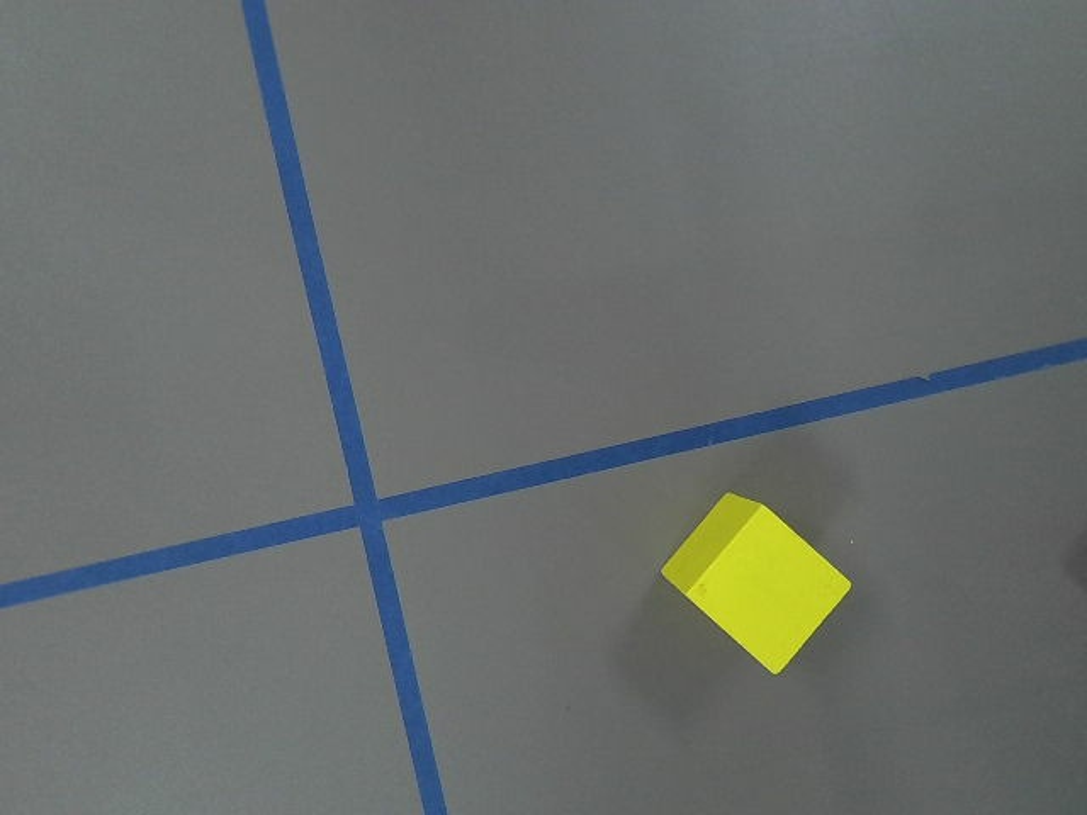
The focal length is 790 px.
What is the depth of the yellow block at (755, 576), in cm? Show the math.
Real span ≈ 6.5 cm
Opposite edges: (698, 526), (815, 630)
Apparent span = √((815 - 698)² + (630 - 526)²) = 157 px
Depth = focal length × real span / apparent span = 790 × 6.5 / 157 = 32.7 cm
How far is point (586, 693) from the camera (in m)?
0.36
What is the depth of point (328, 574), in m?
0.35
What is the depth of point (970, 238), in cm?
37.4
